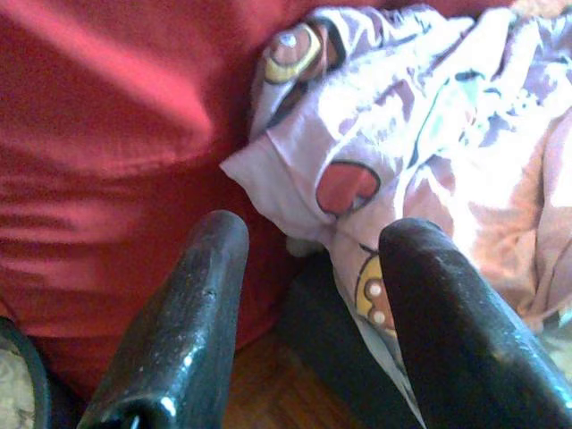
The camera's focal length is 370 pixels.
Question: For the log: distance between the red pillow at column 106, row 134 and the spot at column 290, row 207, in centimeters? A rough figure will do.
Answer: around 16cm

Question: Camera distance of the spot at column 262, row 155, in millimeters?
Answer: around 298mm

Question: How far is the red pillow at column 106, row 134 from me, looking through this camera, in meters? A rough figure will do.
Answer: around 0.22m

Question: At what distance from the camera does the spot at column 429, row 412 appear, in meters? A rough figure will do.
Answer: around 0.07m

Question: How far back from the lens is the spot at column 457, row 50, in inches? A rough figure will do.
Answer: around 15in

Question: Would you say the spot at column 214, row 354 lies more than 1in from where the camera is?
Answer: yes

